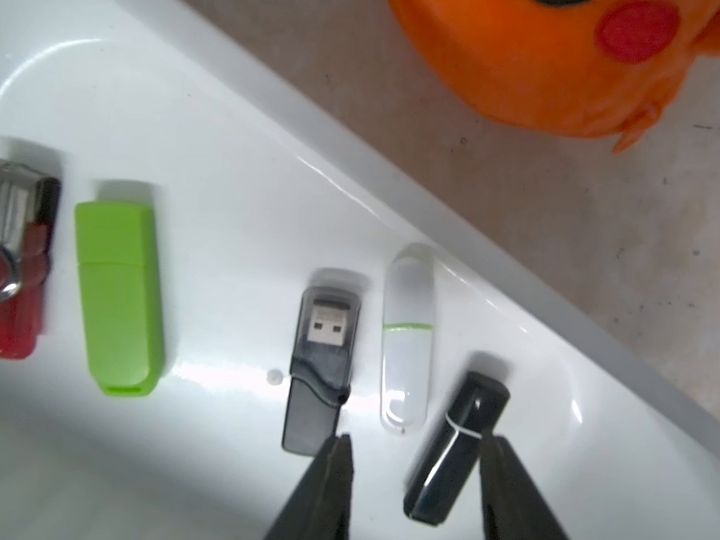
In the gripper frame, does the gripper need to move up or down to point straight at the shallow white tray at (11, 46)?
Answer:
up
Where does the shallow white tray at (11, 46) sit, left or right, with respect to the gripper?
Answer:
left
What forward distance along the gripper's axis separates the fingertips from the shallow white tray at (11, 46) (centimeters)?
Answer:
5.8 cm
